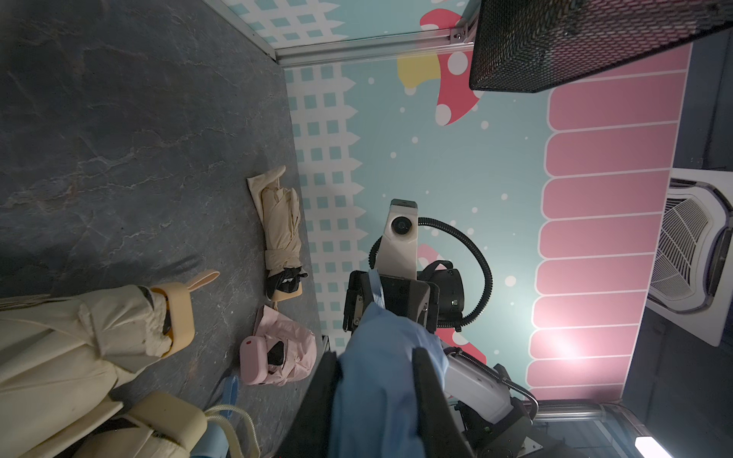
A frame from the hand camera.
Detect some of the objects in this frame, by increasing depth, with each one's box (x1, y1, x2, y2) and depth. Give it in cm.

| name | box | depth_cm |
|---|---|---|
| beige folded umbrella | [73, 392, 260, 458] | 17.7 |
| black mesh basket | [469, 0, 733, 92] | 20.7 |
| pink folded umbrella | [240, 306, 317, 386] | 34.9 |
| beige folded umbrella | [247, 166, 307, 301] | 41.8 |

